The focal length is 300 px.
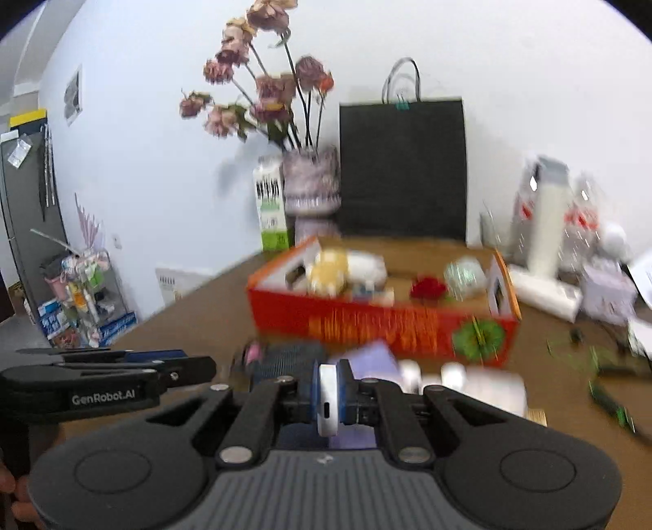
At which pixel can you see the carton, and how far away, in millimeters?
[271,204], 693 millimeters

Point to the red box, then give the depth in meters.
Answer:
[378, 321], 0.326 meters

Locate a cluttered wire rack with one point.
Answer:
(88,293)

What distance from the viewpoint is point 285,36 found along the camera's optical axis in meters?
0.364

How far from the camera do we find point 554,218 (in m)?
0.388

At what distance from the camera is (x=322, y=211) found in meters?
0.630

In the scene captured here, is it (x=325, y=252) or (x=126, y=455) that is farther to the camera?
(x=325, y=252)

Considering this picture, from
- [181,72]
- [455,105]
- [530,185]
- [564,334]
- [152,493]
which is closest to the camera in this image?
[152,493]

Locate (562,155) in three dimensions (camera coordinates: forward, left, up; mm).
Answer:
(432, -482, 284)

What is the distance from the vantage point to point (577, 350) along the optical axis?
0.293 m

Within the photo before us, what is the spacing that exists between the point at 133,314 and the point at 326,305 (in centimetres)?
166.8

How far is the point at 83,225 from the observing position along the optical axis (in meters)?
1.513

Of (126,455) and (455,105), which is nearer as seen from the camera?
(126,455)

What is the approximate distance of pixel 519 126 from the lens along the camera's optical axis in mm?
456

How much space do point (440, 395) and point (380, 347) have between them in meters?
0.252

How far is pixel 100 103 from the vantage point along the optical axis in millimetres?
987

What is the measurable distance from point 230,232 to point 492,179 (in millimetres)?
768

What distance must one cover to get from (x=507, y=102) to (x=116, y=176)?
1550mm

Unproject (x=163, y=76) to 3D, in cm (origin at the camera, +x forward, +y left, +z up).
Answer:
(77.0, 59.6, 79.1)

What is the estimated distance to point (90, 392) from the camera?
100 mm
